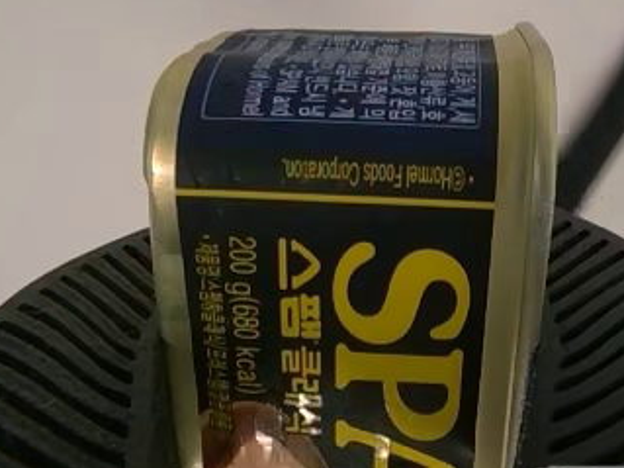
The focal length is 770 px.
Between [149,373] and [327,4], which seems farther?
[327,4]

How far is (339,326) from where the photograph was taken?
0.09 metres

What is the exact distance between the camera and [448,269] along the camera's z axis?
0.09 metres

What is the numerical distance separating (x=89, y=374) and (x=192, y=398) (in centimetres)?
1.3

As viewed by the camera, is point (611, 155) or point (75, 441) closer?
point (75, 441)

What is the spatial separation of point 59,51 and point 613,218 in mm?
243

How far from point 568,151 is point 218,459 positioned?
0.28 meters

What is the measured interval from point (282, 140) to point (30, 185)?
8.87 inches

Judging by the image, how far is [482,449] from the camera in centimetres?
9.3

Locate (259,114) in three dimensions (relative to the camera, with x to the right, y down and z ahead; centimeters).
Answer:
(-0.6, -1.3, 8.8)

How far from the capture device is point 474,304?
8.7 centimetres

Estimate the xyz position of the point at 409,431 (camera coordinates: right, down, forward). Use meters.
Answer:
(0.012, 0.024, 0.094)

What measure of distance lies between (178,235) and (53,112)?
0.22 m

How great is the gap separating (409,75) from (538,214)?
0.02 m

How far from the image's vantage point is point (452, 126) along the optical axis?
0.276 feet

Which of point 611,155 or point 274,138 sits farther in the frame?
point 611,155

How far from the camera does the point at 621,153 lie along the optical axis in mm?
344

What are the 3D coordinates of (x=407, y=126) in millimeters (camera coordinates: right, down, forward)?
(11, -12, 85)

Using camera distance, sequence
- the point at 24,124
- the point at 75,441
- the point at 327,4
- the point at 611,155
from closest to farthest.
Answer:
the point at 75,441 < the point at 24,124 < the point at 327,4 < the point at 611,155

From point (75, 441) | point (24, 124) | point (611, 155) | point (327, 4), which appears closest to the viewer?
point (75, 441)

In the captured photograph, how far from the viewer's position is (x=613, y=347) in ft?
0.28

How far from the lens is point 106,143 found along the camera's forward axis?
296 mm

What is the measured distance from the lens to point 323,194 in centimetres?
8.6
